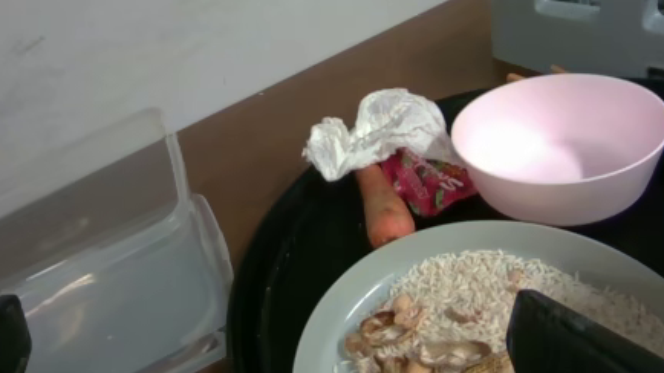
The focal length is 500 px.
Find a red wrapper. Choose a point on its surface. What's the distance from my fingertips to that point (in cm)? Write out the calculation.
Where the fingertips would meet: at (267, 320), depth ≈ 9.5 cm
Red wrapper: at (432, 182), depth ≈ 36.2 cm
Ahead = object depth − fingertip depth = 36.2 − 9.5 = 26.7 cm
Right of the fingertips ≈ 11.7 cm
Down from the fingertips ≈ -0.6 cm
Distance = √(ahead² + right² + down²) = √(26.7² + 11.7² + (-0.6)²) = 29.2 cm
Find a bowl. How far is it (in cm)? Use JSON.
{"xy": [557, 136], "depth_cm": 35.4}
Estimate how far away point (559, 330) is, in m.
0.079
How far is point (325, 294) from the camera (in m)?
0.326
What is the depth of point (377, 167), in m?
0.385
